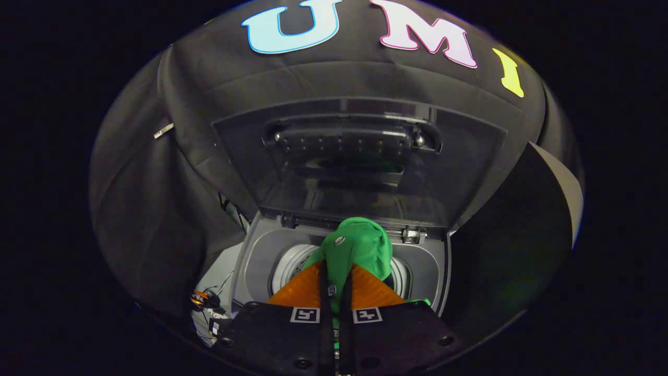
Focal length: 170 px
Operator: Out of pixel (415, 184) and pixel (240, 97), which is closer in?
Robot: pixel (415, 184)
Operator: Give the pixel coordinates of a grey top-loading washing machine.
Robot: (250, 261)
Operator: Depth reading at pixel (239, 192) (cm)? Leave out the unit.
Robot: 83.8
